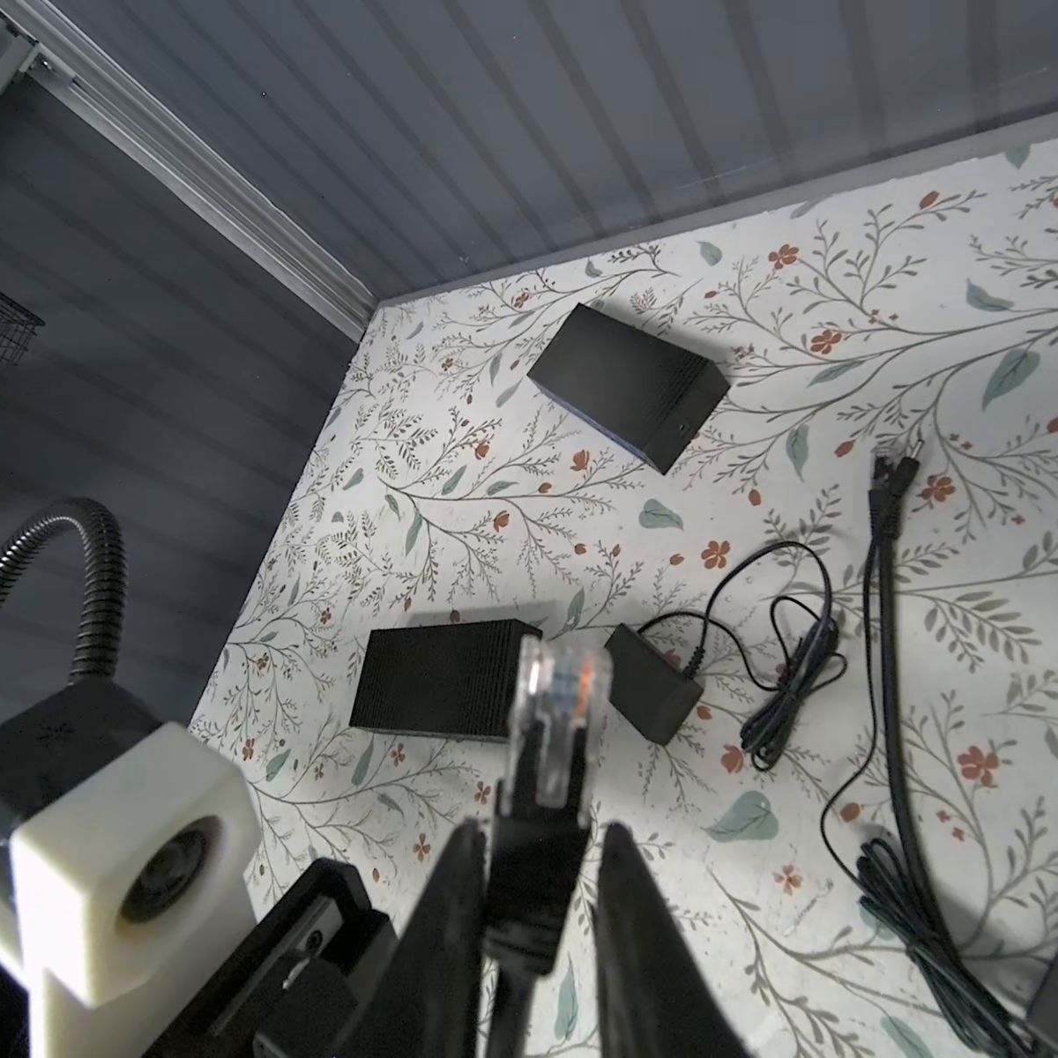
If the photo is revealed on screen with a downward wipe, which of the plug or the switch shows up first?
the switch
Were the two exactly the same model, which would appear tinier in this gripper's view, the switch or the plug?
the switch
